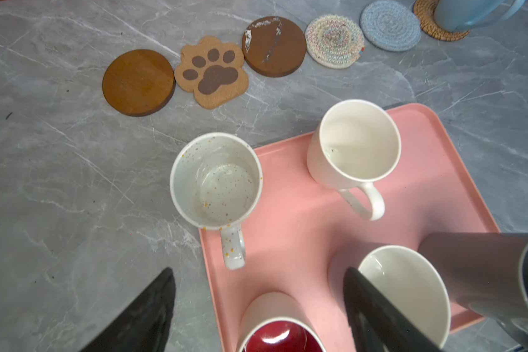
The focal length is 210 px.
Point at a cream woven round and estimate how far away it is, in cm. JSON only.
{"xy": [333, 34], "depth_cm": 36.9}
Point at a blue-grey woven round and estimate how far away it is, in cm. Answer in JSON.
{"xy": [389, 23], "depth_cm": 37.7}
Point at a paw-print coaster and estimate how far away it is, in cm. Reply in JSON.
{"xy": [209, 73], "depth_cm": 34.1}
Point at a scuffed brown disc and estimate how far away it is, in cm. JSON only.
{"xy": [139, 81], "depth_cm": 33.0}
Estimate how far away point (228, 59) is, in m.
0.349
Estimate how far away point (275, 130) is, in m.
0.325
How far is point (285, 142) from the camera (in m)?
0.306
